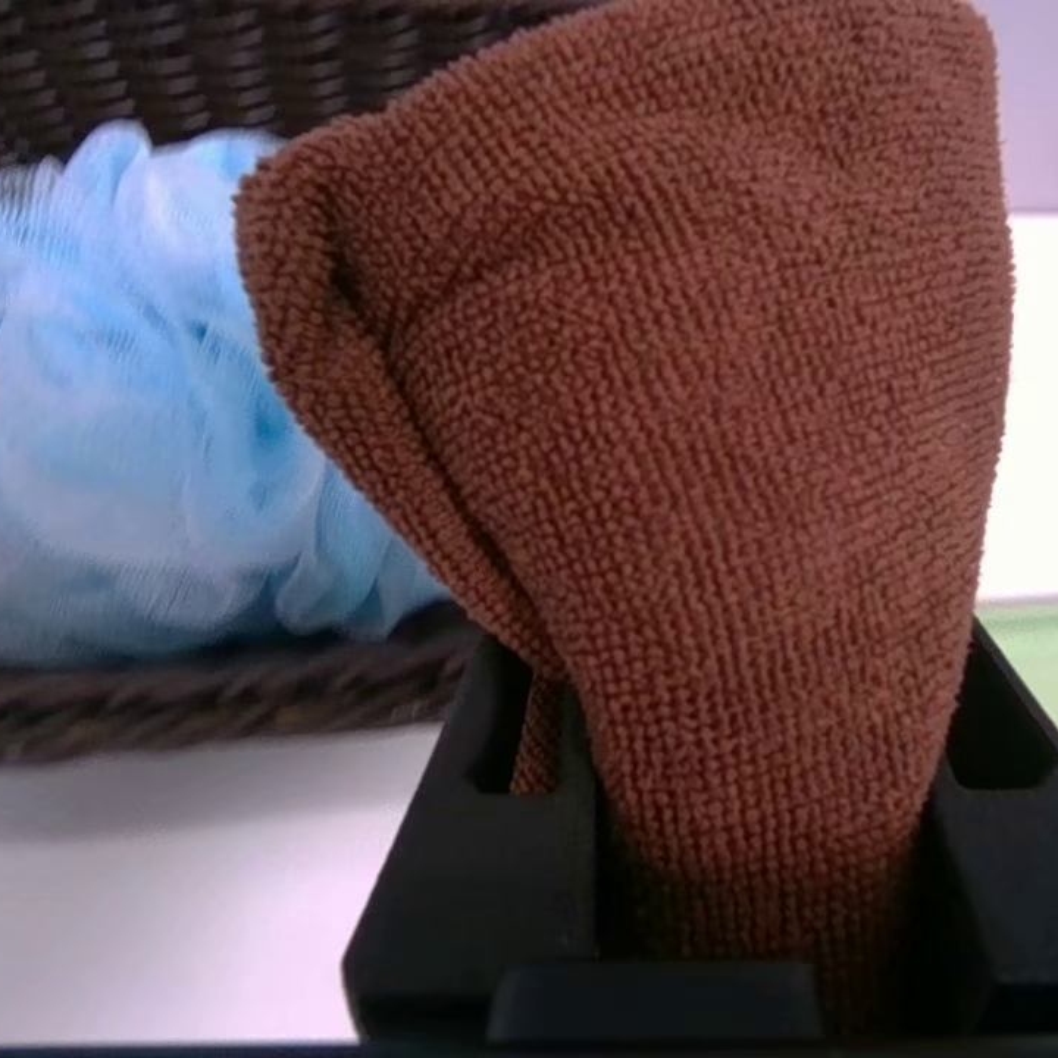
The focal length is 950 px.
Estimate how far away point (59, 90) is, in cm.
26.1
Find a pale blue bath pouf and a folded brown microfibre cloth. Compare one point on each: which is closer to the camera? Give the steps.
Pale blue bath pouf: pixel (110, 470), depth ≈ 17.0 cm
Folded brown microfibre cloth: pixel (667, 485), depth ≈ 7.0 cm
Comparison: 7.0 < 17.0
Closer: folded brown microfibre cloth
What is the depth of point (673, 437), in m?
0.069
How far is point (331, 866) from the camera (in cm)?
27.9
